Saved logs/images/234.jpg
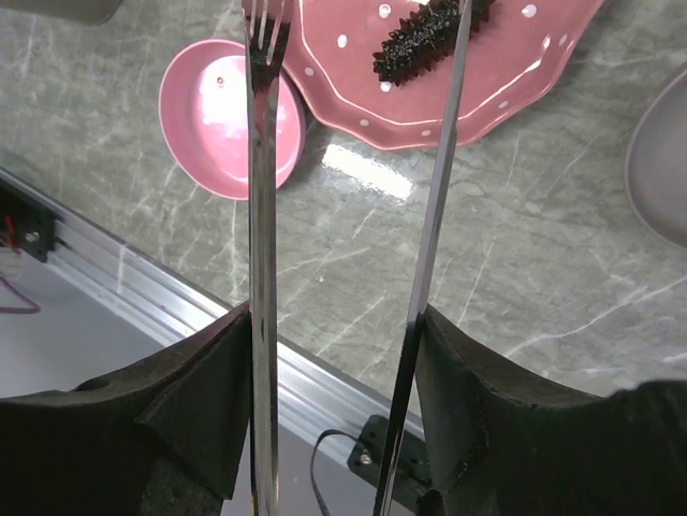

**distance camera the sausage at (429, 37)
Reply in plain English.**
23.2 cm from the camera.

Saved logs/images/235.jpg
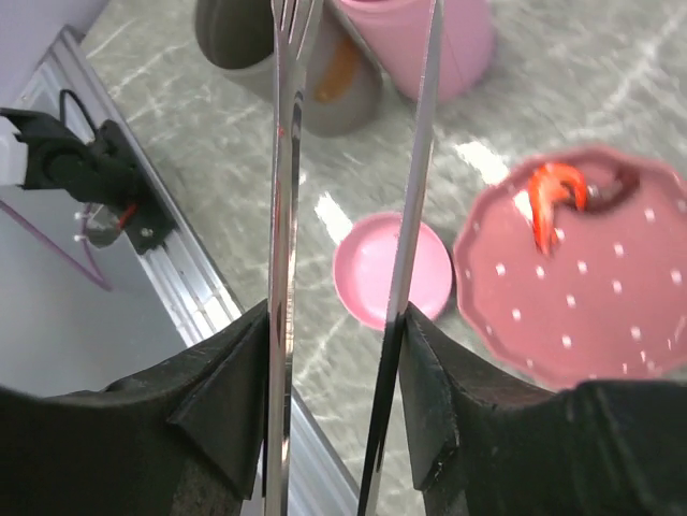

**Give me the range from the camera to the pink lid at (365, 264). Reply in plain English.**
Roughly 41.8 cm from the viewpoint.

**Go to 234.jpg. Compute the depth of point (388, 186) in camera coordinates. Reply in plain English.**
Maybe 29.9 cm.

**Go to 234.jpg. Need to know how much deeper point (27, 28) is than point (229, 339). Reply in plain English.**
Depth difference is 29.1 cm.

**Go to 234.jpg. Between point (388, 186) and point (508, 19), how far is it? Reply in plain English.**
About 12.2 cm, straight-line.

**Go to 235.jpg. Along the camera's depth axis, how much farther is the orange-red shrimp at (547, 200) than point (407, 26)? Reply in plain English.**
Close to 6.0 cm.

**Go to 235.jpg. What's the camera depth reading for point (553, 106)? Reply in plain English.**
Looks like 36.9 cm.

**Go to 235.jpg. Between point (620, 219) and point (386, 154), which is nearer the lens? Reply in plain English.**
Point (620, 219) is nearer.

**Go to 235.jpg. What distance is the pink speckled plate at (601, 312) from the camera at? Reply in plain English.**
Its depth is about 33.9 cm.

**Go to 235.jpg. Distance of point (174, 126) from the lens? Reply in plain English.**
I'd say 54.7 cm.

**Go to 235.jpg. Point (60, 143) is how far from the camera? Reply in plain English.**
Around 44.1 cm.

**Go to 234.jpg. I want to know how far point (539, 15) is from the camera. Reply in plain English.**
I'd say 22.3 cm.

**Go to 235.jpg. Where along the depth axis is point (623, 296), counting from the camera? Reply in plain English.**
Close to 33.3 cm.

